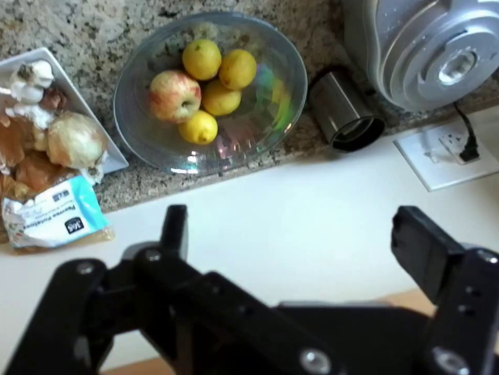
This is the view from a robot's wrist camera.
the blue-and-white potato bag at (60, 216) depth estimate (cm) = 64
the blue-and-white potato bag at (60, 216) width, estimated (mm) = 99
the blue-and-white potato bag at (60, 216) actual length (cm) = 15
